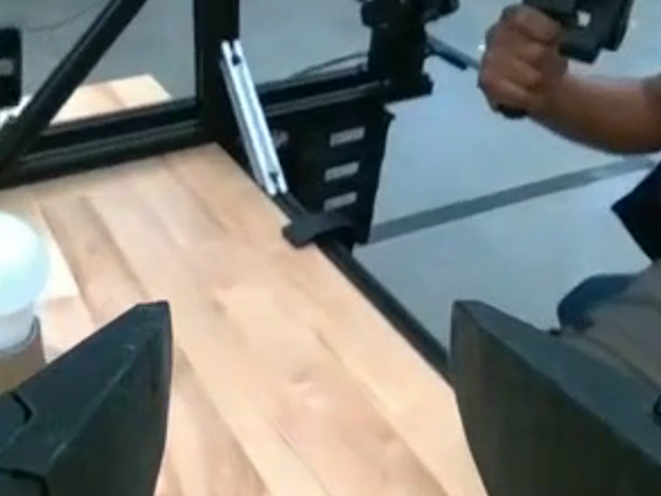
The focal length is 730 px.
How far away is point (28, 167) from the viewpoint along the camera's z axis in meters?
0.65

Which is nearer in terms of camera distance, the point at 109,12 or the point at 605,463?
the point at 605,463

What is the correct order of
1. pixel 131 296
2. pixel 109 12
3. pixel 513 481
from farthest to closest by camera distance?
pixel 109 12 > pixel 131 296 > pixel 513 481

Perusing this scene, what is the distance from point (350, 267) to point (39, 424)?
0.54 metres

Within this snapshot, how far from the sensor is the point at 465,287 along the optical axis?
1.94 m

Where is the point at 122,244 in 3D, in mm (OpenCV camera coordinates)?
(-175, -3, 599)

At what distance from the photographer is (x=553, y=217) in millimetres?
2253

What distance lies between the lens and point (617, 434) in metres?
0.07

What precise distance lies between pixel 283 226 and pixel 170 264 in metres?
0.11

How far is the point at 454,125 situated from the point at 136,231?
221.5 cm

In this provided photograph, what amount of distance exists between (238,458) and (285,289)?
0.16 meters

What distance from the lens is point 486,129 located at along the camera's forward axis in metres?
2.69

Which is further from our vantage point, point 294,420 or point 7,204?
point 7,204

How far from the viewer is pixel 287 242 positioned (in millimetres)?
625

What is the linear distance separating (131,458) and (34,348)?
354 mm

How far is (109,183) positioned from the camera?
0.67m

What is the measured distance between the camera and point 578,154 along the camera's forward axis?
8.506ft

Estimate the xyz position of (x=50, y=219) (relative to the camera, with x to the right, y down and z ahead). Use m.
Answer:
(-0.246, -0.024, 0.617)

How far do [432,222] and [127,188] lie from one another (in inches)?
62.27

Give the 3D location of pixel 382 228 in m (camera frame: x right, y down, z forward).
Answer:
(0.141, -0.057, 2.121)

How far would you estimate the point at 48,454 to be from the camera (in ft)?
0.20

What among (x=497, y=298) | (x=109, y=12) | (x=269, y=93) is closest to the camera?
(x=109, y=12)

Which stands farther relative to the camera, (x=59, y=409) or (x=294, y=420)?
(x=294, y=420)
